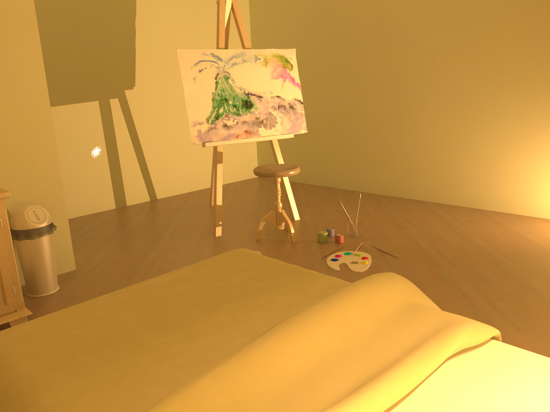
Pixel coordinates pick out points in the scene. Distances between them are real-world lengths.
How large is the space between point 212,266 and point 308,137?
146 inches

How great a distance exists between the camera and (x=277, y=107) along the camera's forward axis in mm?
3978

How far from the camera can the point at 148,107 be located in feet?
16.3

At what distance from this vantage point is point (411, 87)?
4.45 m

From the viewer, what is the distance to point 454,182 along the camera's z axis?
434 cm

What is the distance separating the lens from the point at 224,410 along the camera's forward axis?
107 centimetres

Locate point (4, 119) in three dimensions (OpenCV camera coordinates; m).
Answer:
(-1.57, -0.50, 2.77)

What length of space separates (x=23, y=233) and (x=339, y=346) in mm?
2103

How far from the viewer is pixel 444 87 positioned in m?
4.23

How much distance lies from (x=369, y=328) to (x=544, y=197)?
3095 millimetres

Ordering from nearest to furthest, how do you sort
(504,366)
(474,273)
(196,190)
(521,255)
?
1. (504,366)
2. (474,273)
3. (521,255)
4. (196,190)

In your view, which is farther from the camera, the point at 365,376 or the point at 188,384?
the point at 365,376

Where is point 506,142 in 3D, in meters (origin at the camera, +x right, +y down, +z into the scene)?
(1.92, -0.52, 3.96)

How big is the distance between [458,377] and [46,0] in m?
4.40

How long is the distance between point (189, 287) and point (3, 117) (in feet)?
5.91

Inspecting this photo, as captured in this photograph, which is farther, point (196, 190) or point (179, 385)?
point (196, 190)

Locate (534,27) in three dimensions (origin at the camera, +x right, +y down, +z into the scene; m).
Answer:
(1.98, -1.37, 3.64)

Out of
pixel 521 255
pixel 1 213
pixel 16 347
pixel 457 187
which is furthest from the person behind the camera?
pixel 457 187

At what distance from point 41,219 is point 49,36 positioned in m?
2.22

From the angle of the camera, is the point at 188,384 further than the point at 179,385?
No

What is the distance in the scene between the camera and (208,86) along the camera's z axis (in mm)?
3688

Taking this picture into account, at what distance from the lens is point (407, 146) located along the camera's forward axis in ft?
15.1

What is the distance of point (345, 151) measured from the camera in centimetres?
514
